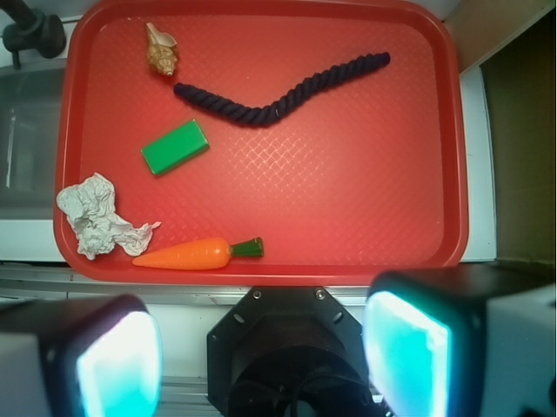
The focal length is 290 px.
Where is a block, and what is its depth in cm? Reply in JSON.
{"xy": [175, 146], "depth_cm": 28.1}
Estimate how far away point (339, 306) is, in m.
0.27
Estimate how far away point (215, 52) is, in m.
0.30
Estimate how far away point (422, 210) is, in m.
0.29
